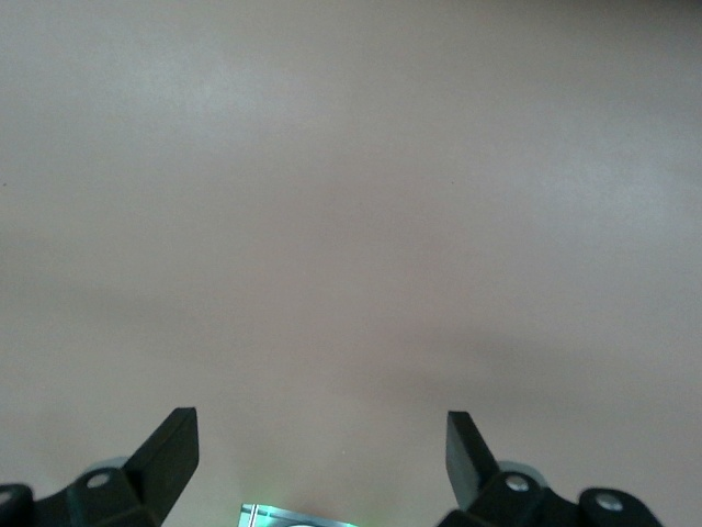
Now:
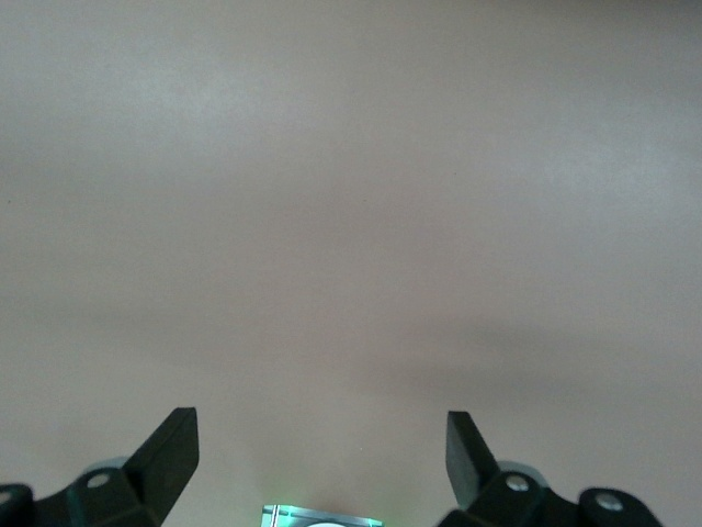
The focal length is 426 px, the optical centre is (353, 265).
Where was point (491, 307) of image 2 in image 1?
[482, 318]
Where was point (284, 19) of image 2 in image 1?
[290, 18]
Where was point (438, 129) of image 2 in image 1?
[438, 137]
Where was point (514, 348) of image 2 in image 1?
[503, 360]
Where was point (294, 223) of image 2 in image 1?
[289, 223]
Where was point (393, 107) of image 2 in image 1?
[394, 112]
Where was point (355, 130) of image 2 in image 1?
[355, 133]
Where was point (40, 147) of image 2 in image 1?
[38, 132]
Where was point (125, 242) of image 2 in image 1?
[119, 231]
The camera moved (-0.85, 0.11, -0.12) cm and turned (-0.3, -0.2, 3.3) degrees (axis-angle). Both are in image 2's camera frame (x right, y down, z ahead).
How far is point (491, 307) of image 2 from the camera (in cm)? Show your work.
Same point in image 1: (482, 318)
Lens distortion: small
Corrected for the turn = (482, 318) rotated by (0.3, 0.2, -3.3) degrees = (486, 308)
Disparity in x = 486 - 491 = -5 px, too small to triangulate
Depth by eye: about 61.3 cm
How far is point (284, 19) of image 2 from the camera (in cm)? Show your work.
Same point in image 1: (290, 18)
Lens distortion: small
Corrected for the turn = (290, 18) rotated by (0.3, 0.2, -3.3) degrees = (277, 19)
Disparity in x = 277 - 284 = -7 px, too small to triangulate
Depth by eye: about 54.2 cm
